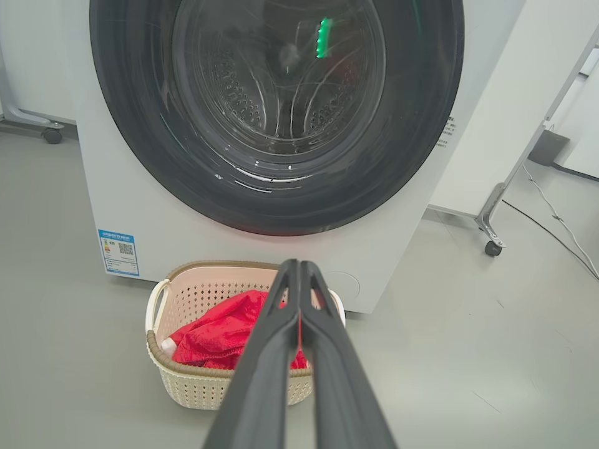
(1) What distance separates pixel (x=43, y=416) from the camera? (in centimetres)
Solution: 36.6
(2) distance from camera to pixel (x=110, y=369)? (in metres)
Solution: 0.433
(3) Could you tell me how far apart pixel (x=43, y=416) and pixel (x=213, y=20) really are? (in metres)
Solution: 0.527
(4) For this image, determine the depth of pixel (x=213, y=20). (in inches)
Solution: 14.0
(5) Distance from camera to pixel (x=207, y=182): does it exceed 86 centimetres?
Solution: no
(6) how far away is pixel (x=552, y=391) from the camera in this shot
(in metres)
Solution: 0.587
